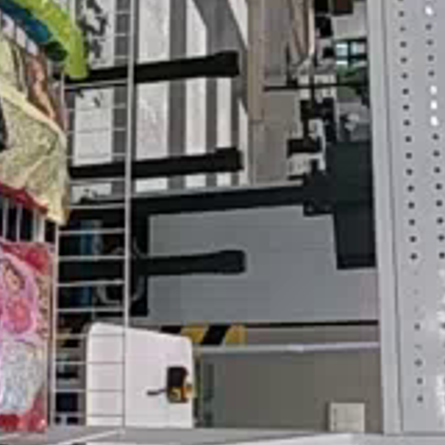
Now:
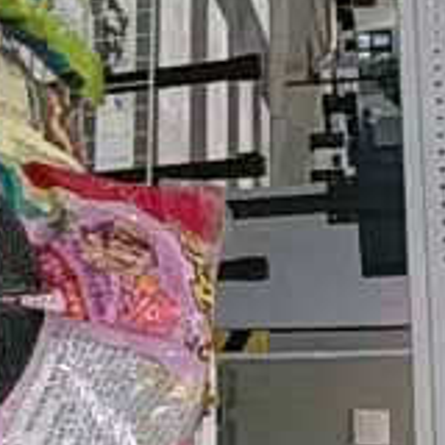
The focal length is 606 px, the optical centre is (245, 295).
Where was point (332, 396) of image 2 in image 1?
[308, 388]
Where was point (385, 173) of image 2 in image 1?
[358, 164]
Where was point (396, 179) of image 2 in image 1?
[367, 167]
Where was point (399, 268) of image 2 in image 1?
[371, 256]
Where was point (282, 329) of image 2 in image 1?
[259, 324]
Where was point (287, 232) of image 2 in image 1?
[264, 224]
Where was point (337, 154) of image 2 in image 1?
[315, 158]
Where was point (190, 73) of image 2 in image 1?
[168, 70]
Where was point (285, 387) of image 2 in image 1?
[262, 382]
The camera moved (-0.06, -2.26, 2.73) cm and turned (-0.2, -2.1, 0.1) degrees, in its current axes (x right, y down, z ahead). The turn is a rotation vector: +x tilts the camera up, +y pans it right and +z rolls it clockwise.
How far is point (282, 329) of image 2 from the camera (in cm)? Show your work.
Match in image 1: (259, 324)
Lens distortion: small
Corrected for the turn = (259, 324) rotated by (0.2, 2.1, -0.1) degrees = (281, 322)
Shift in y = 322 − 329 = -7 px, too small to triangulate
Depth by eye ≈ 219.7 cm
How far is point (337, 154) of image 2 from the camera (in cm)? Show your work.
Match in image 1: (315, 158)
Lens distortion: small
Corrected for the turn = (315, 158) rotated by (0.2, 2.1, -0.1) degrees = (337, 155)
Shift in y = 155 − 154 = 1 px, too small to triangulate
Depth by eye ≈ 856.9 cm
